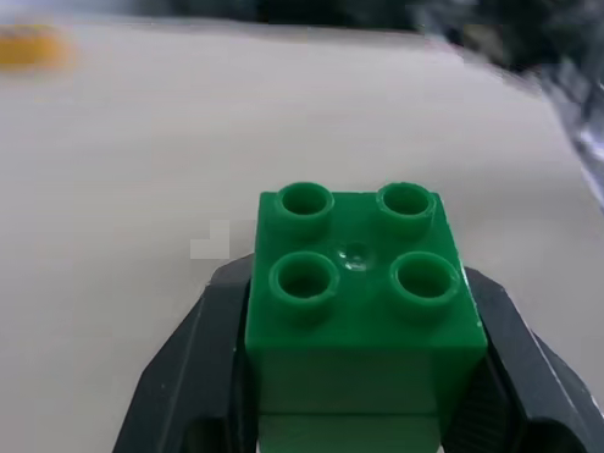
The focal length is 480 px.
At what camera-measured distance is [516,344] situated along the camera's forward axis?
0.217 feet

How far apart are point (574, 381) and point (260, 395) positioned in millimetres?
43

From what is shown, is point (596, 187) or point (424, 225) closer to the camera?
point (424, 225)

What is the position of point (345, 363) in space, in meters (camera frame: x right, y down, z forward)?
(0.006, 0.019, 0.066)

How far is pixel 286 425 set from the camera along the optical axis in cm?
7.7

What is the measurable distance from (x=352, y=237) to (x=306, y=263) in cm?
1.1

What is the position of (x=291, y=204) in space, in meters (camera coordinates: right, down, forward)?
(-0.002, -0.004, 0.083)

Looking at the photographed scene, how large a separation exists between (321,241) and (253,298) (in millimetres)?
15

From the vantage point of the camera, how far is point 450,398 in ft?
0.23

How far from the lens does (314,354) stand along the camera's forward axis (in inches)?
2.55

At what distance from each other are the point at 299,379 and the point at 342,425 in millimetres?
15

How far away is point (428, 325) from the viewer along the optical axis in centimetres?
6.6

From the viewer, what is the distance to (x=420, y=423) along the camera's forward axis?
76mm

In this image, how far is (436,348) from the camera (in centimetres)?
6.4

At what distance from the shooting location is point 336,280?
2.63 inches

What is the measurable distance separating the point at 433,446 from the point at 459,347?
0.088ft

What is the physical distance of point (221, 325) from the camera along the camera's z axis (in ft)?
0.22

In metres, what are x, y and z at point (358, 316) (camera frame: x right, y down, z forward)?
(0.008, 0.013, 0.067)

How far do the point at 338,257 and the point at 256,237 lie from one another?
14 mm
